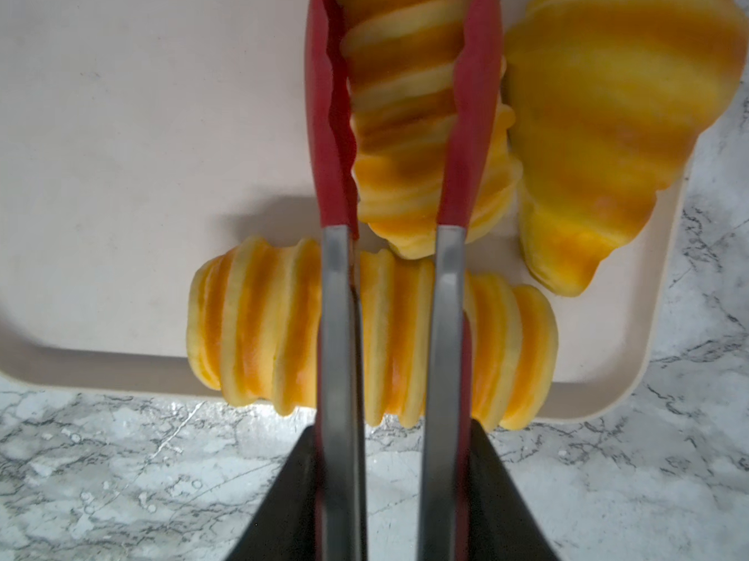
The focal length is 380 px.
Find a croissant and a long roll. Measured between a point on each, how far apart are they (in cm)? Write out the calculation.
Croissant: pixel (618, 84), depth ≈ 11.5 cm
Long roll: pixel (409, 57), depth ≈ 11.3 cm
Gap across the image ≈ 6.5 cm
Depth gap = 11.5 - 11.3 = 0.2 cm
Total distance = sqrt(gap across the image^2 + depth gap^2) = sqrt(6.5^2 + 0.2^2) = 6.5 cm
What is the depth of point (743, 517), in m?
0.205
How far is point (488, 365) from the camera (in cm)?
13.7
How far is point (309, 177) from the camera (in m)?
0.165
